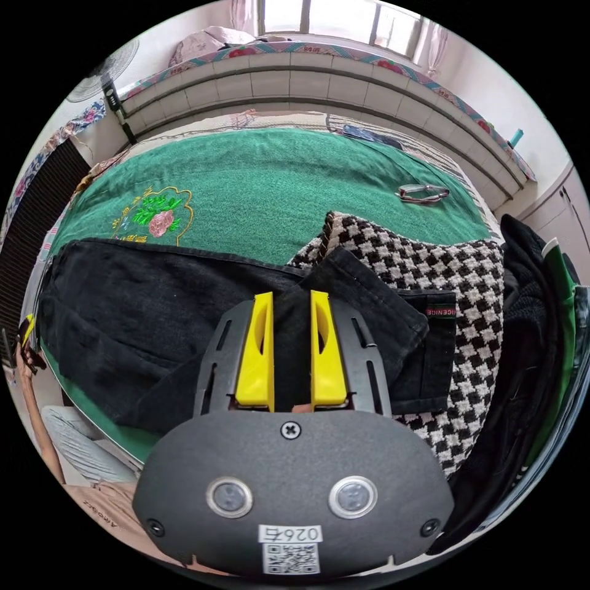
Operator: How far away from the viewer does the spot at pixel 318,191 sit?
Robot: 30.1 centimetres.
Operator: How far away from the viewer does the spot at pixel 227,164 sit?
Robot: 31.5 centimetres.
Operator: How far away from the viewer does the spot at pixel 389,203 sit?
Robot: 30.8 centimetres.
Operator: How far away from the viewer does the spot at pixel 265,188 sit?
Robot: 29.1 centimetres.
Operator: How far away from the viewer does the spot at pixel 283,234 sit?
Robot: 26.3 centimetres.
